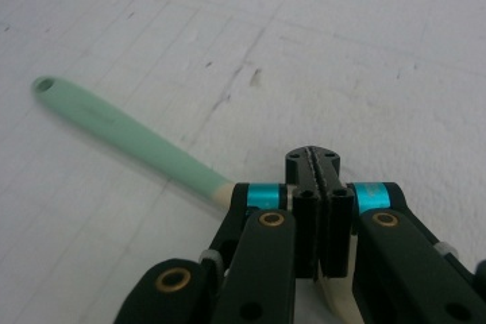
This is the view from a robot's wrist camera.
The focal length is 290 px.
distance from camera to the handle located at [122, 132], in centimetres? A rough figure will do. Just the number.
13
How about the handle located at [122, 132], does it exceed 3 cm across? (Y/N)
N
